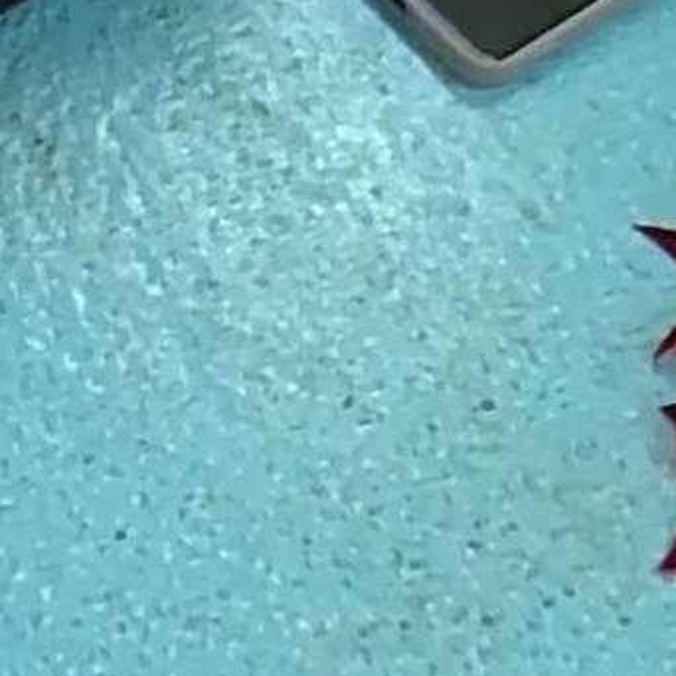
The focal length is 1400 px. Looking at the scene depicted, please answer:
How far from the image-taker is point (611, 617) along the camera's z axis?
33.4cm

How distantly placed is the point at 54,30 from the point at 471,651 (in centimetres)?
20.0

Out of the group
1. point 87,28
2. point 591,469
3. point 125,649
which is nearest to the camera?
point 125,649

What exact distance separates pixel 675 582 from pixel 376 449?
73 millimetres

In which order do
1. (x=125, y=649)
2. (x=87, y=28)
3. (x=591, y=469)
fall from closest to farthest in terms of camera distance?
(x=125, y=649)
(x=591, y=469)
(x=87, y=28)

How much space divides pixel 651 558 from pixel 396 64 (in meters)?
0.149

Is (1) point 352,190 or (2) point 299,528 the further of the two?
(1) point 352,190

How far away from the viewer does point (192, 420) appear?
342 millimetres

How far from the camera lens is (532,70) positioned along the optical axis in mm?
397

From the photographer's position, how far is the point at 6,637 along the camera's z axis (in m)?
0.314

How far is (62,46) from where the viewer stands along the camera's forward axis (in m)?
0.385

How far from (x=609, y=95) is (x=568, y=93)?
1.2cm

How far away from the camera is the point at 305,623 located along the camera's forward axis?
324 millimetres

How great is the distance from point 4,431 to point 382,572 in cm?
9.4

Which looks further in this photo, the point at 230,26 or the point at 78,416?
the point at 230,26

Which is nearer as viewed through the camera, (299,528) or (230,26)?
(299,528)

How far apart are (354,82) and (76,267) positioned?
0.097 metres

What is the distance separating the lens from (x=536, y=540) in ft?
1.113

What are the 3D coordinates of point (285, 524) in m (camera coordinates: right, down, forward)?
(-0.013, 0.043, 0.334)

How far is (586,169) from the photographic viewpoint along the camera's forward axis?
387mm

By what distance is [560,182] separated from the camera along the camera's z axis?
38.4 cm

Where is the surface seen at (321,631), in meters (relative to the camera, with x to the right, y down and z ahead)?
(-0.004, 0.065, 0.324)

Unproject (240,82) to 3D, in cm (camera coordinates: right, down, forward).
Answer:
(-2.7, -7.2, 38.8)
